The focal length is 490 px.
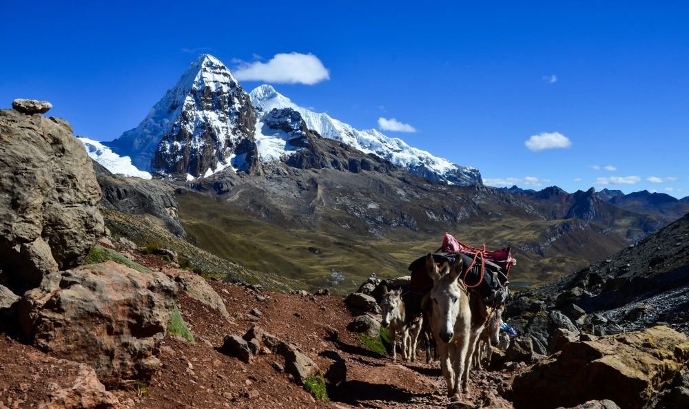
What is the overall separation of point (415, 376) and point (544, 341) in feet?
36.7

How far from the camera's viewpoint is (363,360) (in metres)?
17.5

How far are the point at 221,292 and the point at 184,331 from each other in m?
7.88

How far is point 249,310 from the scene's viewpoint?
58.5 ft

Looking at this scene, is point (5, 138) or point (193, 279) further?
point (193, 279)

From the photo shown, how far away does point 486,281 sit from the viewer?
14.4 m

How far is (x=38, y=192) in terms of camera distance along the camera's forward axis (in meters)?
10.2

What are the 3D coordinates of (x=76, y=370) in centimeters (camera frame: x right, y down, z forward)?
(-393, 244, 725)

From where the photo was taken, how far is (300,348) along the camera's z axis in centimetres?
1539

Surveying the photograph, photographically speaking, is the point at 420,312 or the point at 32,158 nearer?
the point at 32,158

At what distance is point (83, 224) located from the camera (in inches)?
452

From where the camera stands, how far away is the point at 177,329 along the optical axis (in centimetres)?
1098

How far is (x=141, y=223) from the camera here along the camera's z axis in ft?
213

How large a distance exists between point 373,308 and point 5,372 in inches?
799

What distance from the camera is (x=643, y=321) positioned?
1205 inches

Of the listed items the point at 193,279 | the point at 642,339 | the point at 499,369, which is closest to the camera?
the point at 642,339

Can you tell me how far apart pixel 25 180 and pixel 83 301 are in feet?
11.6

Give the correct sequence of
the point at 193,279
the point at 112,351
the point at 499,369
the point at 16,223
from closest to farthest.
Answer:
the point at 112,351
the point at 16,223
the point at 193,279
the point at 499,369

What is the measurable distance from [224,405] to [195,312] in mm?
6150

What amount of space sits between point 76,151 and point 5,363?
6.29 metres

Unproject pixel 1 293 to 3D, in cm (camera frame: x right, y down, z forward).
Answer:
(-593, 154, 852)

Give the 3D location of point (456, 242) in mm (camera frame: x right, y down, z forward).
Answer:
(3910, 1311, 17219)

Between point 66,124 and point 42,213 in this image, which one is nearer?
point 42,213
